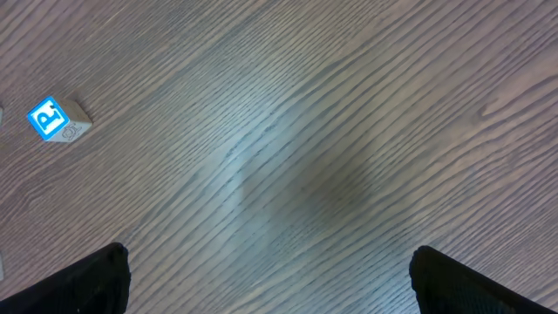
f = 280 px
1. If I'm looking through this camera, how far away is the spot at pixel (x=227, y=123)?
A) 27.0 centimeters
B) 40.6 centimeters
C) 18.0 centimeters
A
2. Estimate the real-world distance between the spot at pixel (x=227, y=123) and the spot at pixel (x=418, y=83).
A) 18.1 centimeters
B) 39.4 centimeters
A
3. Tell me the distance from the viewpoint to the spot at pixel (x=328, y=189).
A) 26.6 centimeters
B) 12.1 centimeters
A
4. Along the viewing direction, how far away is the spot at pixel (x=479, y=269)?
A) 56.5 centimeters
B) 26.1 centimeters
B
